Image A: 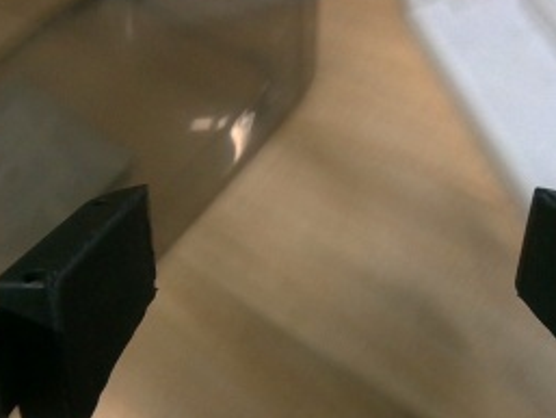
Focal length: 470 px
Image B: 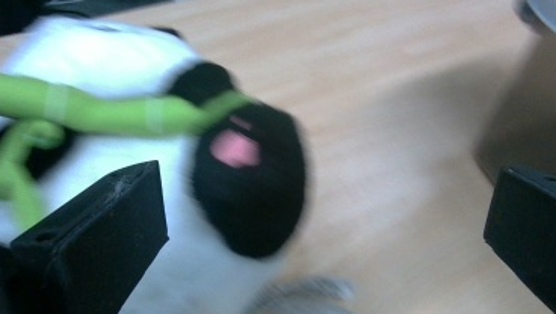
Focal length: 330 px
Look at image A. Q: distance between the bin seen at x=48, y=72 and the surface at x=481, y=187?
16.1 centimeters
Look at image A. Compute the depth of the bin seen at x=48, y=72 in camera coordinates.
18.1 centimeters
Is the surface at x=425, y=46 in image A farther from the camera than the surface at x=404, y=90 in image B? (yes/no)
no
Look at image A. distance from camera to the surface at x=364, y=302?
12.5 centimeters
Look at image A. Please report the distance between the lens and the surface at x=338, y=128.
15.1 centimeters
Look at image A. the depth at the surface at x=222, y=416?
11.7 centimeters
